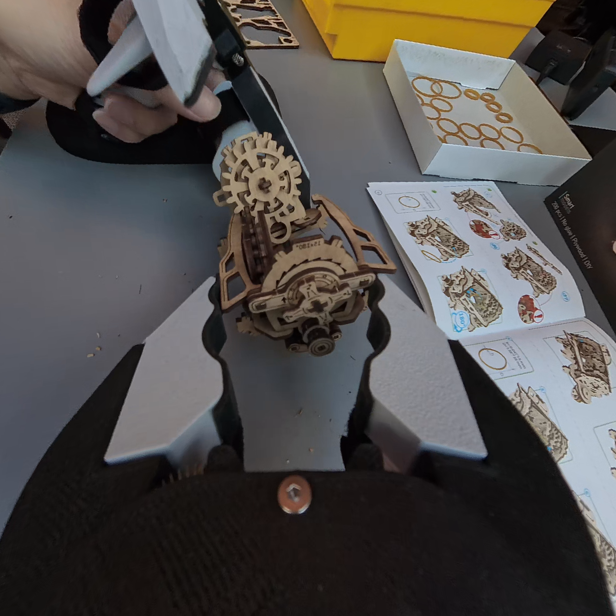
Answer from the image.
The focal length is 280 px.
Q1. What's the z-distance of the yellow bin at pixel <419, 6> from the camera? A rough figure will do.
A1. Looking through the camera, the yellow bin at pixel <419, 6> is about 12 inches away.

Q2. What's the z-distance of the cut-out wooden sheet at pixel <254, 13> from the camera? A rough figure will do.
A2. Looking through the camera, the cut-out wooden sheet at pixel <254, 13> is about 14 inches away.

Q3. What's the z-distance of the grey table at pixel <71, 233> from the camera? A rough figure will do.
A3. Looking through the camera, the grey table at pixel <71, 233> is about 7 inches away.

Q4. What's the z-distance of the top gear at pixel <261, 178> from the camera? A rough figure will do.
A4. Looking through the camera, the top gear at pixel <261, 178> is about 5 inches away.

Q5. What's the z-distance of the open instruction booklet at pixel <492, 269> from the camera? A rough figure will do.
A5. Looking through the camera, the open instruction booklet at pixel <492, 269> is about 9 inches away.

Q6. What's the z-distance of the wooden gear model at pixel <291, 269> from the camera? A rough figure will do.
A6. Looking through the camera, the wooden gear model at pixel <291, 269> is about 4 inches away.

